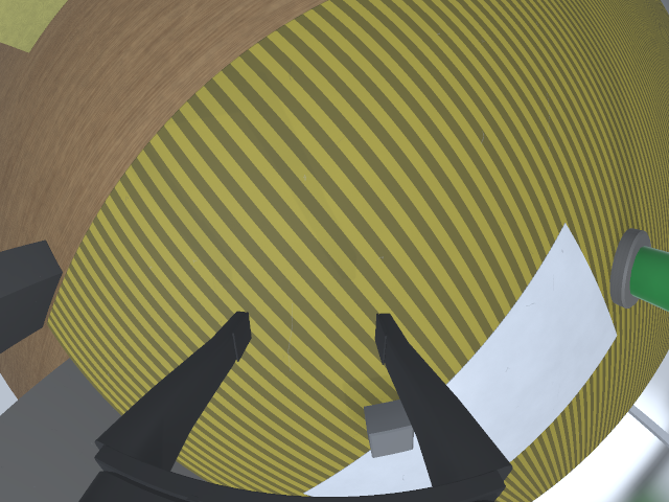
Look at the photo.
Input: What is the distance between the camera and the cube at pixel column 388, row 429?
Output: ~15.2 centimeters
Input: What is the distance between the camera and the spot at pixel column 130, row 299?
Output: ~15.6 centimeters
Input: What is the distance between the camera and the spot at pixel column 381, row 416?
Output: ~16.5 centimeters
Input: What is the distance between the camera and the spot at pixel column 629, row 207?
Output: ~16.2 centimeters
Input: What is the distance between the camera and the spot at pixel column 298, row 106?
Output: ~13.8 centimeters
